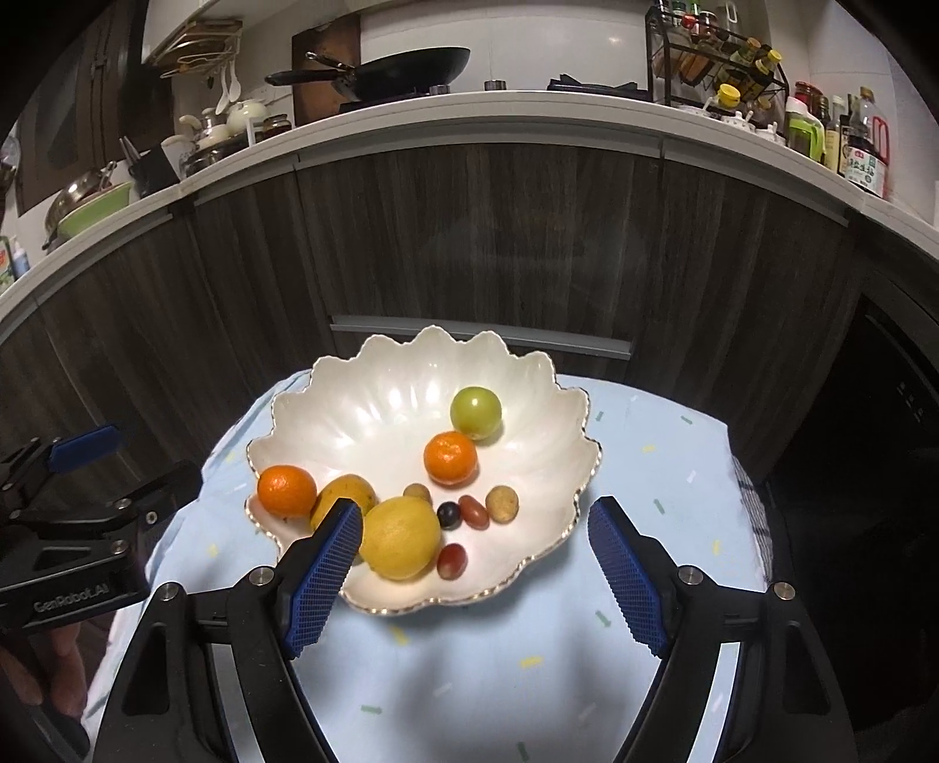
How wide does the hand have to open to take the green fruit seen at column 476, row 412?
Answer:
4.6 centimeters
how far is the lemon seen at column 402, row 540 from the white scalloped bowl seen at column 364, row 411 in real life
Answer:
17.9 centimeters
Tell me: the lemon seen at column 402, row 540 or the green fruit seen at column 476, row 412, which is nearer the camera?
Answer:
The lemon
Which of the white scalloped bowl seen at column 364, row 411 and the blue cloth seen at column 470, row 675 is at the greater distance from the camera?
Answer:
The white scalloped bowl
